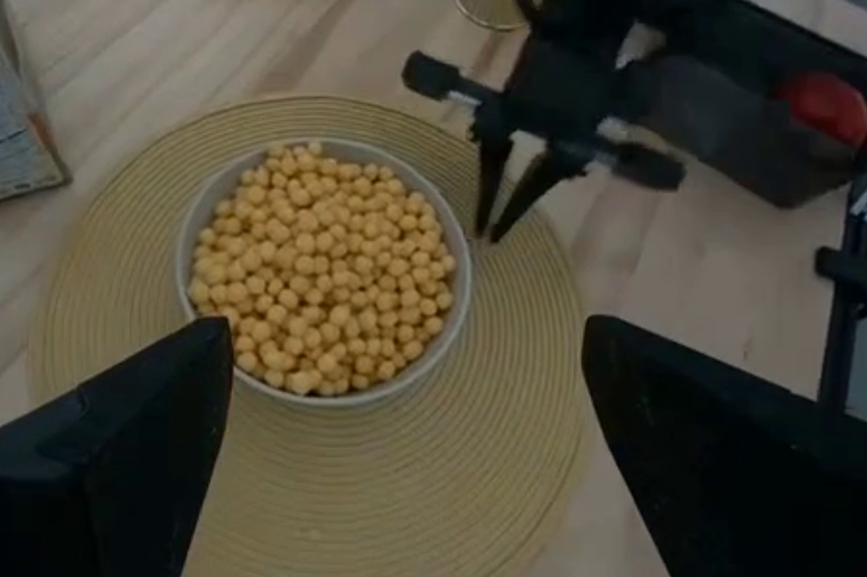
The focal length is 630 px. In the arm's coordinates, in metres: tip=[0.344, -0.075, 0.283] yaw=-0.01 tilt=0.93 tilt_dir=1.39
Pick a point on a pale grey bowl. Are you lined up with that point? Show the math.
Pale grey bowl: pixel (354, 153)
Spot straight below the gripper: (275, 538)
Offset right in the picture ≈ 0.030 m
Offset up in the picture ≈ 0.218 m
Picture right, in the arm's axes = (cos(yaw), sin(yaw)) = (cos(-0.01), sin(-0.01)) = (1.000, -0.010)
Picture up, in the arm's axes = (-sin(yaw), cos(yaw)) = (0.010, 1.000)
Move = offset right · picture right + offset up · picture up = 0.030 · (1.000, -0.010) + 0.218 · (0.010, 1.000) = (0.032, 0.218) m
New position = tip + move = (0.344, -0.075) + (0.032, 0.218) = (0.376, 0.143) m
Distance to move = √(0.032² + 0.218²) = 0.220 m
Lined up (within 0.02 m)? 0.220 ≥ 0.02, so no
